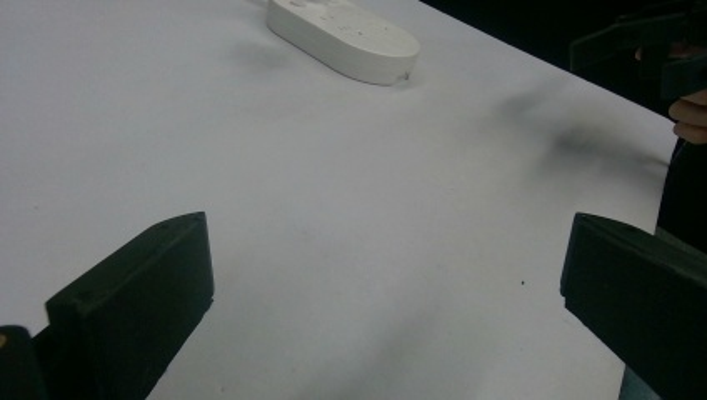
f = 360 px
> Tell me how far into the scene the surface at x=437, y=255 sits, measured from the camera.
8.3 in
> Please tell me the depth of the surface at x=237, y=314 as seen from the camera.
6.3 in
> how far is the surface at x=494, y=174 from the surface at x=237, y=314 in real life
8.6 in
